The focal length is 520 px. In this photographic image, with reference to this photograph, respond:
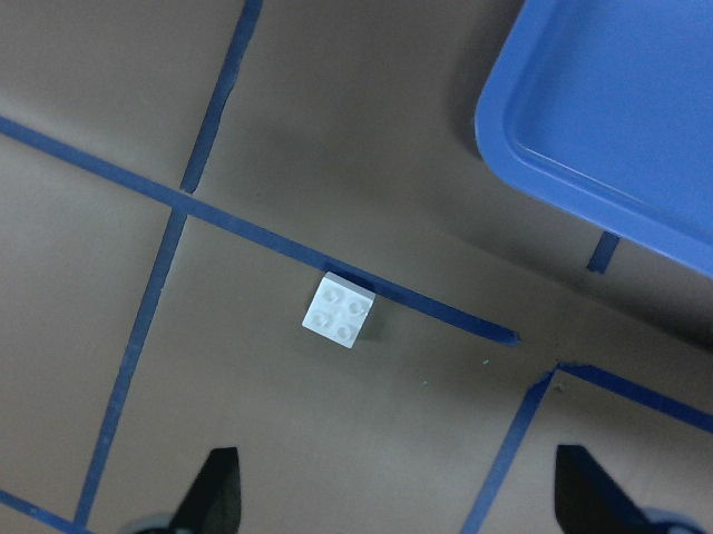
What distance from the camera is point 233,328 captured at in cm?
30.4

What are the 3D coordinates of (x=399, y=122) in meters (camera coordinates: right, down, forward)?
(0.020, -0.077, 0.276)

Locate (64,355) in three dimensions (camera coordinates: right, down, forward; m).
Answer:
(-0.184, 0.055, 0.317)

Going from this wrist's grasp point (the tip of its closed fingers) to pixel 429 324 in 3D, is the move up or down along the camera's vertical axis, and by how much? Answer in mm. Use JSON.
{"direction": "up", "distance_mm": 25}

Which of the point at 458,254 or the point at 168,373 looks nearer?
the point at 458,254

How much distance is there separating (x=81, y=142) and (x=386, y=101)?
17.6 centimetres

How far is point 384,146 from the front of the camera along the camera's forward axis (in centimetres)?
27.9

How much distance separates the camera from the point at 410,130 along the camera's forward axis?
27.7cm

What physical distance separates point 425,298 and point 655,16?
18.4 cm

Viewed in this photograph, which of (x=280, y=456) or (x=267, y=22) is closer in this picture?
(x=267, y=22)

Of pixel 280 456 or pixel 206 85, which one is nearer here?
pixel 206 85

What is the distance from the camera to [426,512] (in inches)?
12.20

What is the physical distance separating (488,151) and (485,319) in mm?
96

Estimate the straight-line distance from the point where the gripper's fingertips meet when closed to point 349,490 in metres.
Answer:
0.172

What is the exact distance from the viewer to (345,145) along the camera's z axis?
0.922 feet

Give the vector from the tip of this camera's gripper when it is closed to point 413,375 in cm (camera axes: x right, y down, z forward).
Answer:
(1.8, 0.5, 13.7)

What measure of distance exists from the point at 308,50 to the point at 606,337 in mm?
225

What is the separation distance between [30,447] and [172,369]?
0.114m

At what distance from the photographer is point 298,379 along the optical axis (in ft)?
1.000

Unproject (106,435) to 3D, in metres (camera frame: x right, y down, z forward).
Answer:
(-0.161, 0.107, 0.324)

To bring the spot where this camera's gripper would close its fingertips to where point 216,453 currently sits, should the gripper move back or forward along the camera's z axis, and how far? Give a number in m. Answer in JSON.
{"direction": "back", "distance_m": 0.021}

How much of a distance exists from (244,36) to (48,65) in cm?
11.5

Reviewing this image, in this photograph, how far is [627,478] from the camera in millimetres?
295

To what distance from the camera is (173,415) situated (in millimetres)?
316

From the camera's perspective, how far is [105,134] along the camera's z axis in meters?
0.293
